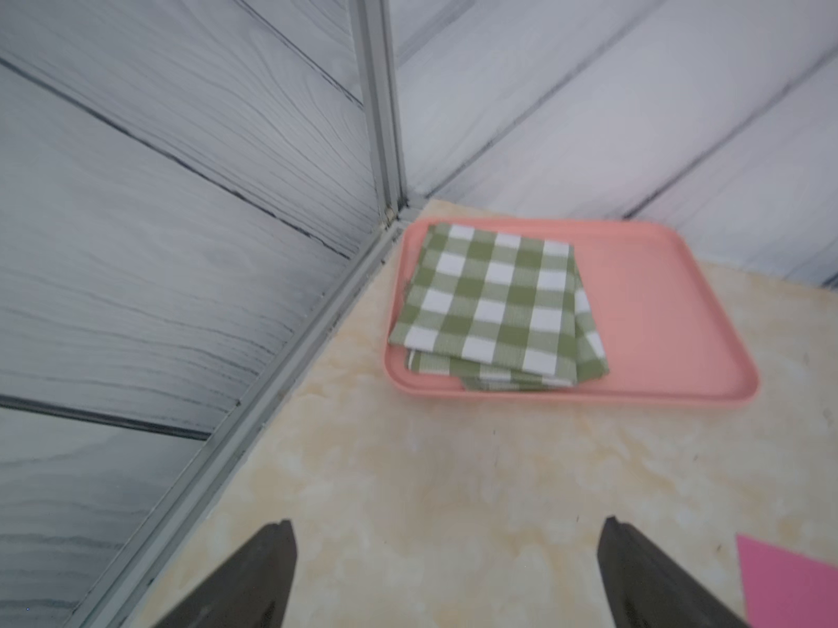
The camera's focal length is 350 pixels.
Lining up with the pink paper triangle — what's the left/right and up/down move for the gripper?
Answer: right 21.2 cm; down 13.1 cm
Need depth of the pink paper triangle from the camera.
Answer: approximately 20.2 cm
